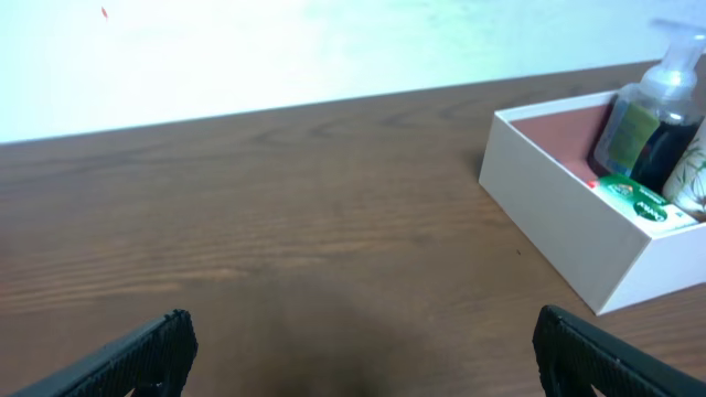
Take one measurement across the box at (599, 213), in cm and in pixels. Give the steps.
True size ≈ 21.3 cm
Edges: (524, 106), (657, 296)
Size in the image = sqrt((657 - 524)^2 + (296 - 106)^2) = 232 px
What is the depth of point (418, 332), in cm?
28.5
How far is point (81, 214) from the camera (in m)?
0.40
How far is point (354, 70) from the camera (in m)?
0.58
